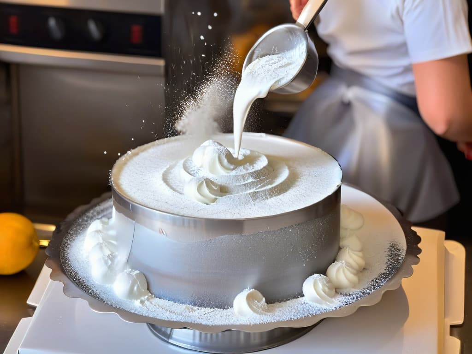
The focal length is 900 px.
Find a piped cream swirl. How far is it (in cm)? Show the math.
Location: (227, 175)
Edges: (163, 174), (289, 177)
Size in pixels = √((289 − 163)² + (177 − 174)²) = 126 px
Real size ≈ 12.4 cm
Distance = focal length × real size / size in pixels = 900 × 12.4 / 126 = 88.6 cm
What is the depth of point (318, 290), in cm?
84.0
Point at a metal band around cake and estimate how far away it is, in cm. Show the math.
Location: (217, 226)
Edges: (117, 211), (338, 205)
Size in pixels = √((338 − 117)² + (211 − 205)²) = 221 px
Real size ≈ 20.1 cm
Distance = focal length × real size / size in pixels = 900 × 20.1 / 221 = 81.9 cm
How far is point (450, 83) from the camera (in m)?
1.161
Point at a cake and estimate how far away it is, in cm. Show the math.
Location: (218, 220)
Edges: (86, 237), (339, 205)
Size in pixels = √((339 − 86)² + (237 − 205)²) = 255 px
Real size ≈ 24.3 cm
Distance = focal length × real size / size in pixels = 900 × 24.3 / 255 = 85.8 cm
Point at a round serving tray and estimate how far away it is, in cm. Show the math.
Location: (362, 299)
Edges: (51, 271), (416, 257)
Size in pixels = √((416 − 51)² + (271 − 257)²) = 365 px
Real size ≈ 35.5 cm
Distance = focal length × real size / size in pixels = 900 × 35.5 / 365 = 87.5 cm
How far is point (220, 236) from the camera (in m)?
0.816
